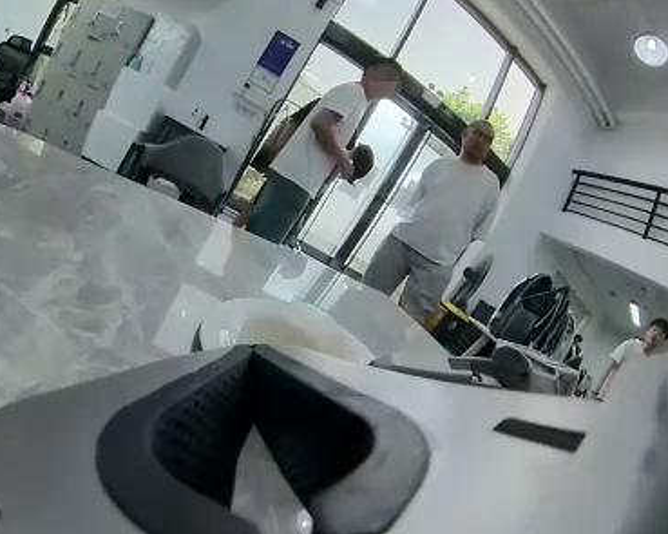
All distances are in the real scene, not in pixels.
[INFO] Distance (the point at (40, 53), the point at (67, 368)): 4.50 m
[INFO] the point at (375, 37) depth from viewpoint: 2.79 m
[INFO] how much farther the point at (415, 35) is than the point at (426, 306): 1.25 m
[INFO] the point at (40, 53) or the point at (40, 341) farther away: The point at (40, 53)
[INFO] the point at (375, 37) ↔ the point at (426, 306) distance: 3.22 m
